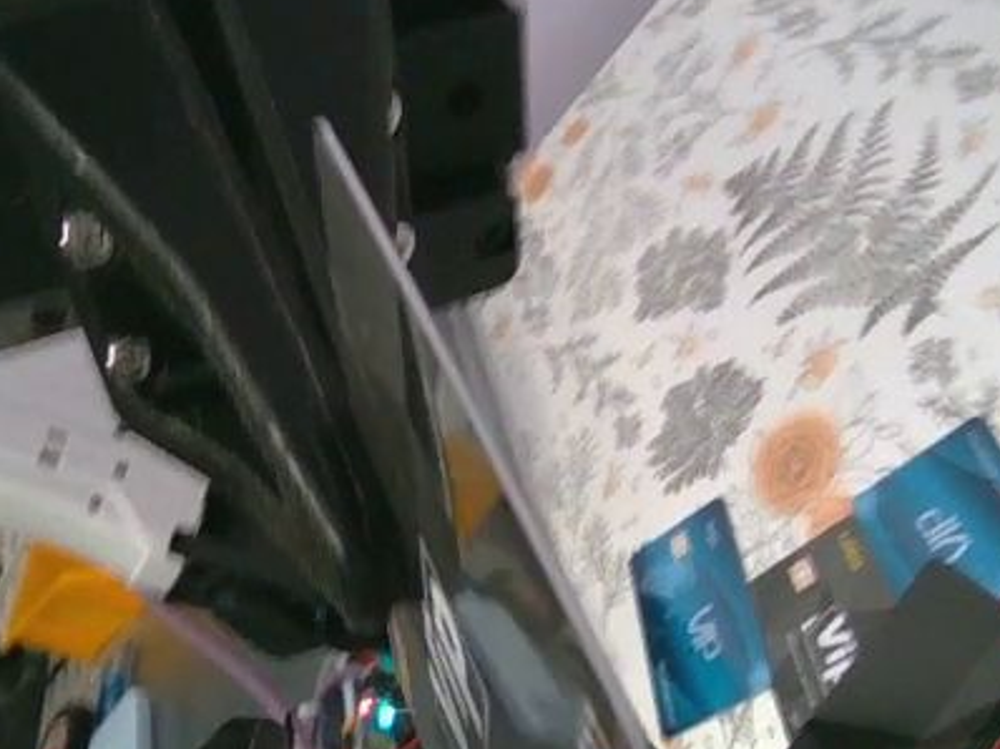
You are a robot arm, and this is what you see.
Pushing the black VIP card @ x=822, y=596 rightward: does that bring it nearer the image centre? no
Scrolling through this picture from its lower end, which of the separate black card @ x=903, y=730 or the black VIP card @ x=822, y=596 do you come across first? the separate black card
Should a planner that only sees the right half of the picture be able to grasp the black VIP card @ x=822, y=596? yes
In a top-bottom mirrored copy of this photo, which side shows the separate black card @ x=903, y=730, right or left? right
In a NumPy image array indexed as img[row, col] with row 0 at the top, is the row index of the black VIP card @ x=822, y=596 smaller than that of the separate black card @ x=903, y=730? yes
